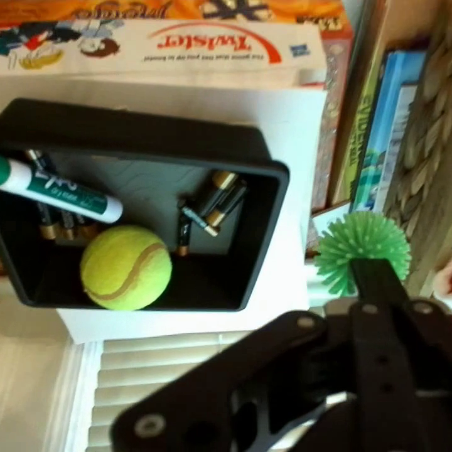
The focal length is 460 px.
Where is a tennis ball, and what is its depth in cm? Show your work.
Pixel: (126, 264)
Edge pixels: (80, 268), (171, 268)
Apparent size = 171 − 80 = 91 px
Real size ≈ 6.1 cm
Distance from the camera = focal length × real size ÷ apparent size = 460 × 6.1 ÷ 91 = 30.8 cm
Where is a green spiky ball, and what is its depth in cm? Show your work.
Pixel: (363, 236)
Edge pixels: (315, 264), (405, 238)
Apparent size = √((405 − 315)² + (264 − 238)²) = 94 px
Real size ≈ 3.6 cm
Distance from the camera = focal length × real size ÷ apparent size = 460 × 3.6 ÷ 94 = 17.6 cm
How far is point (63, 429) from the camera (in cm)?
42.6
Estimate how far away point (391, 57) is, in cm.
33.6
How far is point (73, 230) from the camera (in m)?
0.34
